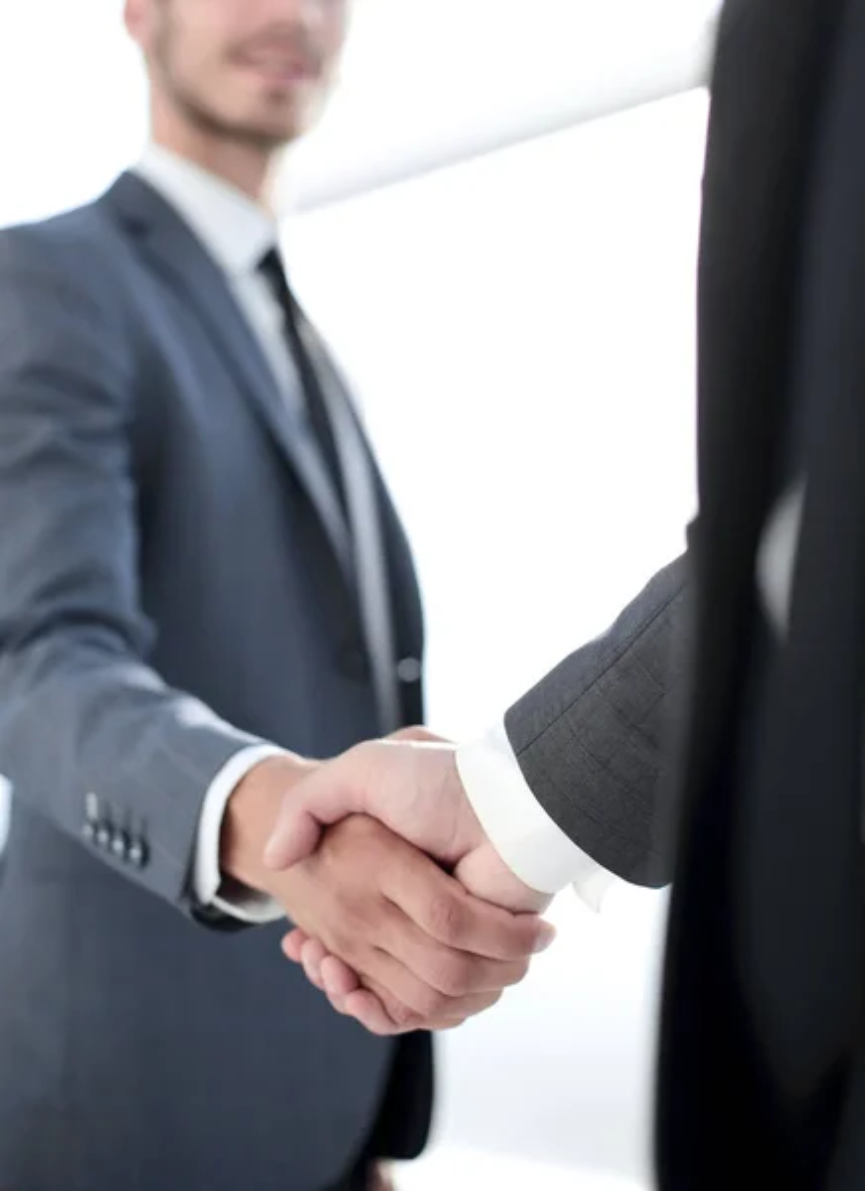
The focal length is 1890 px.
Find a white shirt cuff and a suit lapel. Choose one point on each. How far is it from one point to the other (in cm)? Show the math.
White shirt cuff: at (524, 822), depth ≈ 90.2 cm
Suit lapel: at (229, 340), depth ≈ 117.0 cm
Difference across the image ≈ 31.6 cm
Depth difference = 117.0 − 90.2 = 26.8 cm
Total distance = √(difference across the image² + depth difference²) = √(31.6² + 26.8²) = 41.4 cm
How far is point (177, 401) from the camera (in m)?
1.117
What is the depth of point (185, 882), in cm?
99.1
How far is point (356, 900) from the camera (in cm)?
99.8
